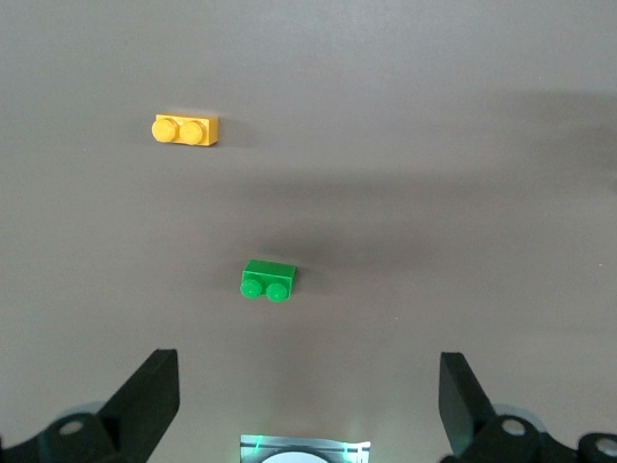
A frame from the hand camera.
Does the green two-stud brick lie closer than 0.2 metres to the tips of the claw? no
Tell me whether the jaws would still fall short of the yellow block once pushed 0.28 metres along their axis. yes
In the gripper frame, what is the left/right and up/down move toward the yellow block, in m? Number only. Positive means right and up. [-0.162, 0.103]
